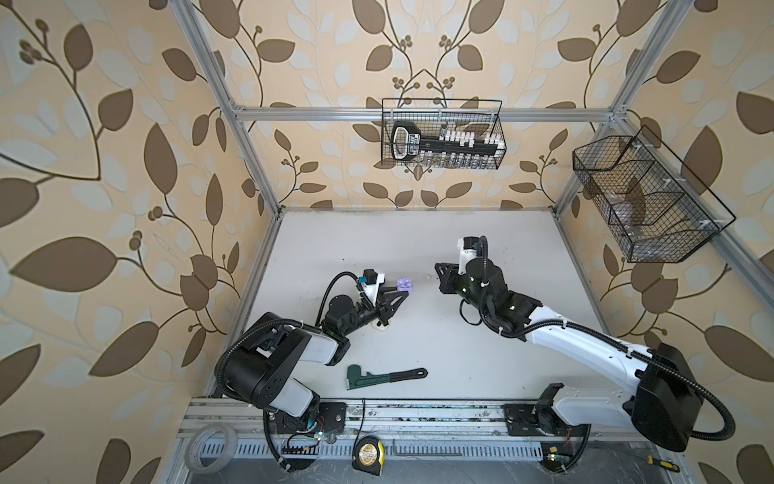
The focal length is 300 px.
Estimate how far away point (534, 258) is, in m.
1.07
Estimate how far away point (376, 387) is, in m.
0.80
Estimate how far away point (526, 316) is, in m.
0.56
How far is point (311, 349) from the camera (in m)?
0.58
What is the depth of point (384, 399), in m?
0.79
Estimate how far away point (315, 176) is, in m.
1.14
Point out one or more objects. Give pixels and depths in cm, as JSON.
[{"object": "back wire basket", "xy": [439, 134], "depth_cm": 82.6}, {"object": "side wire basket", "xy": [632, 189], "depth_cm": 82.7}, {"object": "green pipe wrench", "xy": [354, 380], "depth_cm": 80.0}, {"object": "aluminium base rail", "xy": [398, 430], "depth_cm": 73.9}]
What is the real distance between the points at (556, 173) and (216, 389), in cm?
131.4
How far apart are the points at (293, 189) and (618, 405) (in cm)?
115.5
